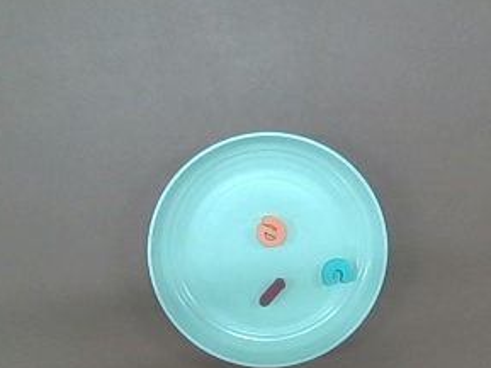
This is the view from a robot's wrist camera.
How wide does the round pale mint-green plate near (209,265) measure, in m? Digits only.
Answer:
0.197
